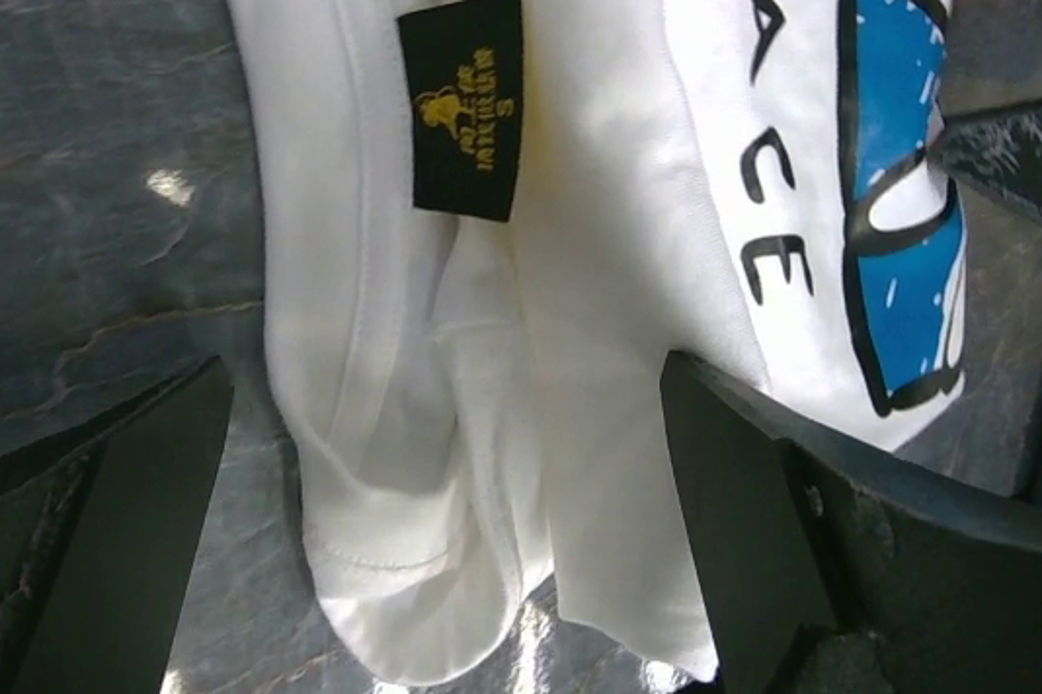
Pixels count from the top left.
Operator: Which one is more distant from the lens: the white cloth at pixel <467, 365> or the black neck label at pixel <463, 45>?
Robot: white cloth
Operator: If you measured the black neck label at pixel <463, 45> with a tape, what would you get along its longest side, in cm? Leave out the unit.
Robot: 3.9
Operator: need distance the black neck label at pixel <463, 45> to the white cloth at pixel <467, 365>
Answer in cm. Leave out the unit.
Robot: 6.9
